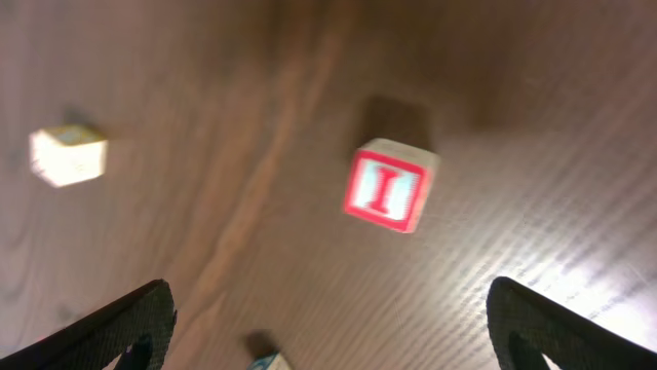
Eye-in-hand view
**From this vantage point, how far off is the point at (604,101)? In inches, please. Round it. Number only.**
5

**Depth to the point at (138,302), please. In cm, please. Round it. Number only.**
8

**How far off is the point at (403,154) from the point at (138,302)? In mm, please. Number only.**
106

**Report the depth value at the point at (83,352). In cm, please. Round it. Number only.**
6

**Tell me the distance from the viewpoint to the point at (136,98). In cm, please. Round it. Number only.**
22

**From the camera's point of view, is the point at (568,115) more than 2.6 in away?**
yes

